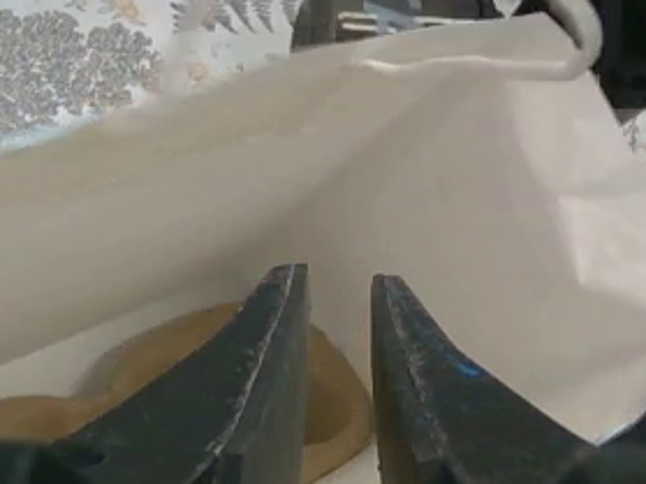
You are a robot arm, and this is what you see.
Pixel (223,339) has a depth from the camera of 4.3 in.
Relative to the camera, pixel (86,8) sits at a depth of 20.4 in.
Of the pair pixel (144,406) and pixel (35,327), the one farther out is pixel (35,327).
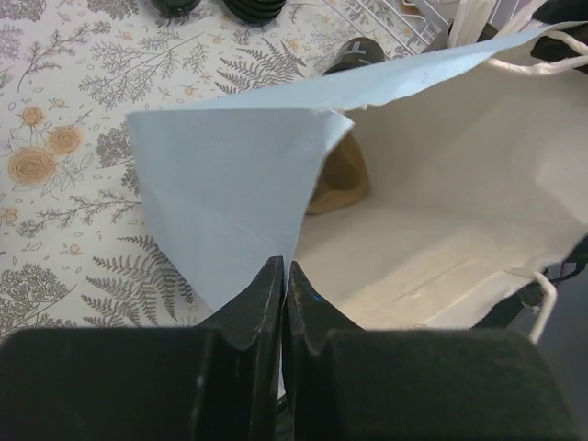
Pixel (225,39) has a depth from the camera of 18.4 in.
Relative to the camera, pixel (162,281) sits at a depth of 14.4 in.
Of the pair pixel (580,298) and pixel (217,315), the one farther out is pixel (580,298).
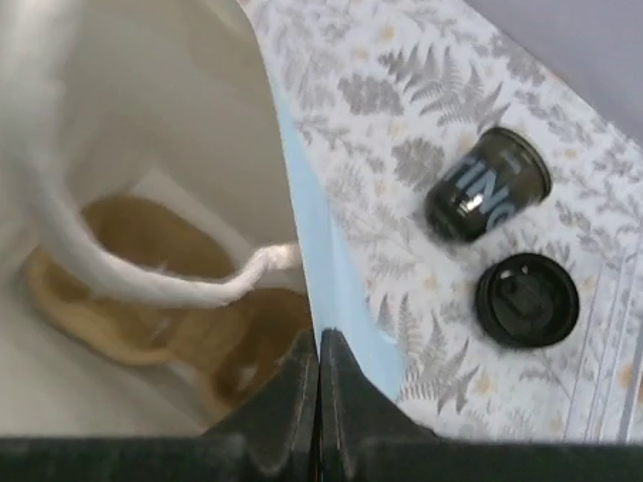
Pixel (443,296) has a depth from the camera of 21.3 in.
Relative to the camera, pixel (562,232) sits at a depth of 23.0 in.
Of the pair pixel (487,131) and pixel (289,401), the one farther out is pixel (487,131).
